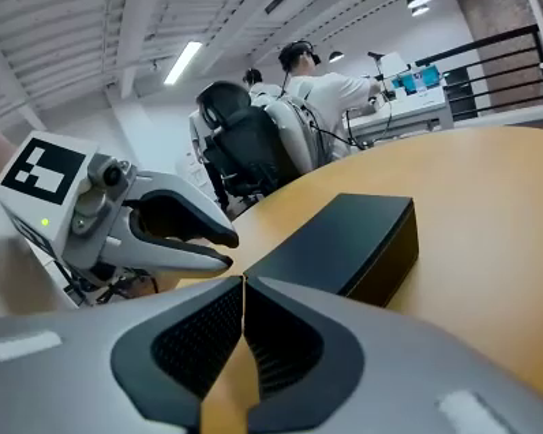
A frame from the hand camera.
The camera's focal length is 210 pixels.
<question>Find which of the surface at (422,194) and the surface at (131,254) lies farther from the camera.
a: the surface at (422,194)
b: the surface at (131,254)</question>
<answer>a</answer>
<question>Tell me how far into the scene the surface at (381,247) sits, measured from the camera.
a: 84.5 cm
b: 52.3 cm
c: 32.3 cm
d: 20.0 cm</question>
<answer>d</answer>
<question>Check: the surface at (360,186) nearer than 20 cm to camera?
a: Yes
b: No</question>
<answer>b</answer>
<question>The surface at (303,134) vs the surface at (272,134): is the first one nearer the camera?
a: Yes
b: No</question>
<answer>b</answer>
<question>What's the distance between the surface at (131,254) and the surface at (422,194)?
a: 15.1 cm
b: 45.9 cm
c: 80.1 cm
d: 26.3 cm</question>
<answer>b</answer>
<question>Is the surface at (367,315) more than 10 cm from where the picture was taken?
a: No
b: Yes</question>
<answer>a</answer>
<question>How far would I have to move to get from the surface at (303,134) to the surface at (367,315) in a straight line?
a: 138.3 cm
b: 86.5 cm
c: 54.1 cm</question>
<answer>b</answer>
